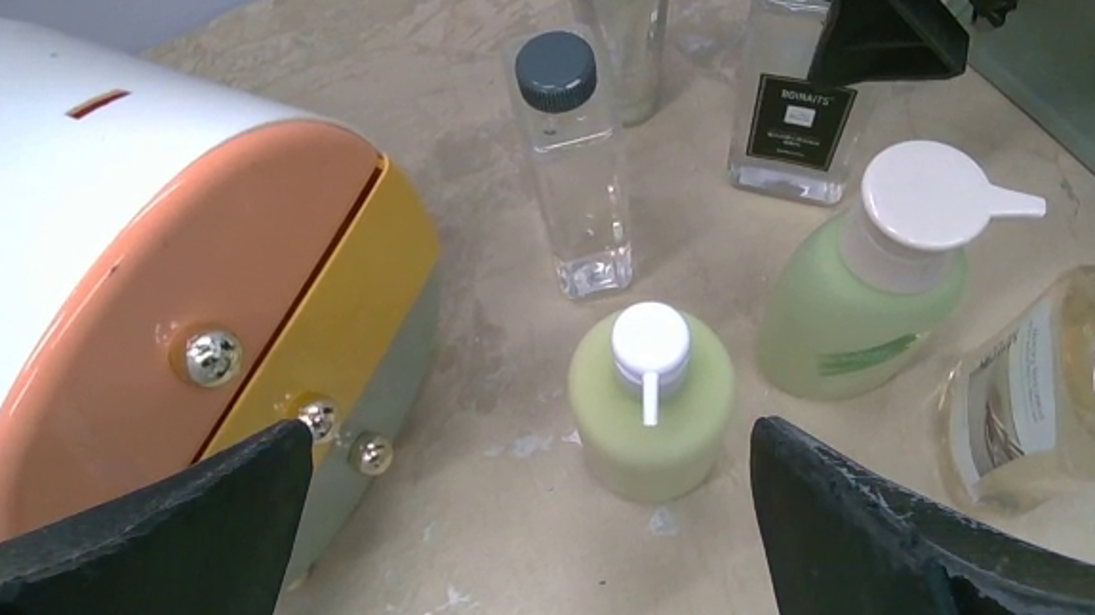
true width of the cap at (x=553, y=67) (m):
0.034
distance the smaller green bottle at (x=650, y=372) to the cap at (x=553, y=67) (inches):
5.6
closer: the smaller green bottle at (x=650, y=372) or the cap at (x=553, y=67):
smaller green bottle
